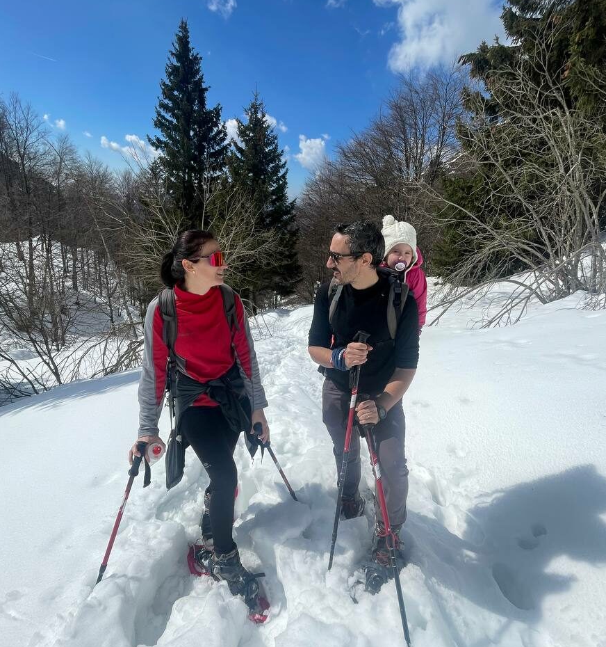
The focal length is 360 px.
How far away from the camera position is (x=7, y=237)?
41.4ft

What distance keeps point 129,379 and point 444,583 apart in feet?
18.6

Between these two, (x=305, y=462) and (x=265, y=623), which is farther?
(x=305, y=462)

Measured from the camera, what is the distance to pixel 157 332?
191 cm

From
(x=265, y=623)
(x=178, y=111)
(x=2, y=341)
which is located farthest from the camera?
(x=178, y=111)

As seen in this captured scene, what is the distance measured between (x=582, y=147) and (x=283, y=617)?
25.0 ft

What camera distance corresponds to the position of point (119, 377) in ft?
21.9

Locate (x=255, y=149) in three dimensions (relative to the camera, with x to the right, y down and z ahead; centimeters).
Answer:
(-240, -879, 1825)

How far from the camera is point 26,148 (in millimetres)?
21955

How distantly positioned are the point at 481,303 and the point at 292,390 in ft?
22.1

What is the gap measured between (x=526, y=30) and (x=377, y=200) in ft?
32.8

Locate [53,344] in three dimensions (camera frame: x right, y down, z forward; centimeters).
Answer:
(-796, 68, 1157)

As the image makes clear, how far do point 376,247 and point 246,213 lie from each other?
12268mm

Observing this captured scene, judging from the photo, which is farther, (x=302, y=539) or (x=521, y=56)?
(x=521, y=56)

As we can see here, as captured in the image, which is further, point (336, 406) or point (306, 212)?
point (306, 212)

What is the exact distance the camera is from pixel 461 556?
2059 mm

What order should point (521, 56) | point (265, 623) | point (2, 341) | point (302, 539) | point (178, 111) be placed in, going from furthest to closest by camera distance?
1. point (178, 111)
2. point (2, 341)
3. point (521, 56)
4. point (302, 539)
5. point (265, 623)

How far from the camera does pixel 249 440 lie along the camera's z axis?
2157mm

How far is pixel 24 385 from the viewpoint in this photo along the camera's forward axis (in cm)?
1021

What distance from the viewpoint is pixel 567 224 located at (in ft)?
22.3

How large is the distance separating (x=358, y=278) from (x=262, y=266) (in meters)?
15.2

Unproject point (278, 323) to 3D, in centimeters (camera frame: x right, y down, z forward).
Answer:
(-96, -1, 1410)

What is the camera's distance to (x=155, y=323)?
190cm
